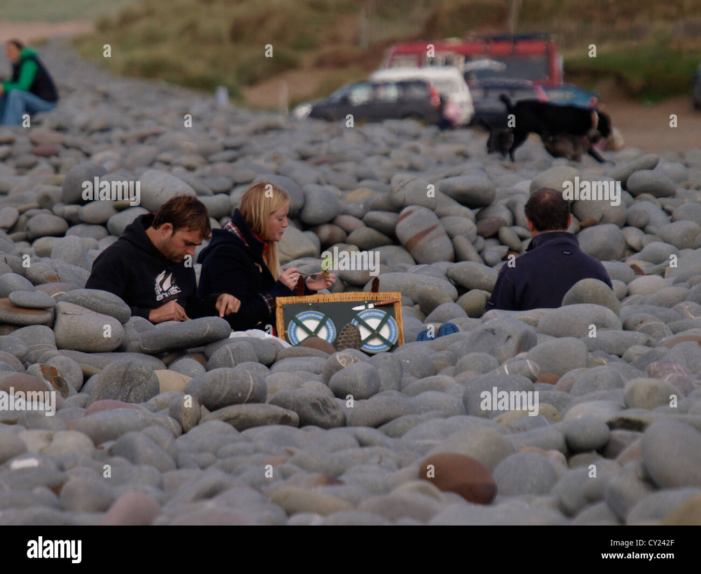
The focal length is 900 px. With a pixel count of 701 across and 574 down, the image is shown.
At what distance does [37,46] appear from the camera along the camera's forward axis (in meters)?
46.8

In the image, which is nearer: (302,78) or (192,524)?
(192,524)

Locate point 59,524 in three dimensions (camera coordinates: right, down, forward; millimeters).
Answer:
(-804, 656, 2486)

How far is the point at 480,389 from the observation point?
3.79 m

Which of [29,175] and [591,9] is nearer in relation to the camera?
[29,175]

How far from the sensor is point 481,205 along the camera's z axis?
836 centimetres

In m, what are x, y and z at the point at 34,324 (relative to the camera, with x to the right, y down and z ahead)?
(-1.68, 0.20, 4.79)

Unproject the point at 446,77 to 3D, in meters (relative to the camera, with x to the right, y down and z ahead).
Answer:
(1.97, -4.30, 18.45)

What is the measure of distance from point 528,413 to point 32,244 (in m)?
5.90

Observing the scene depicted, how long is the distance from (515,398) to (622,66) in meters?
27.9

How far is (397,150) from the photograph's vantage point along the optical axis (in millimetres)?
12297

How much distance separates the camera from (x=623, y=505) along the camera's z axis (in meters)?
2.50

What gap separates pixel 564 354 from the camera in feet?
14.0

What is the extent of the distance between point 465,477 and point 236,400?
120cm

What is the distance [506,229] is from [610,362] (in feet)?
12.9

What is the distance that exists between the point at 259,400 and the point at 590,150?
8.74m

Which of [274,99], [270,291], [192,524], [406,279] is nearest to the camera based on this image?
[192,524]

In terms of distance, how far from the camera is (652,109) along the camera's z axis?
26.8m

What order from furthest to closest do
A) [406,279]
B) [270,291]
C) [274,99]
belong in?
[274,99], [406,279], [270,291]

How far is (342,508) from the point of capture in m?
2.62

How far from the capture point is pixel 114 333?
470 cm

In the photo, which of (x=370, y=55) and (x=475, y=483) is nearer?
(x=475, y=483)
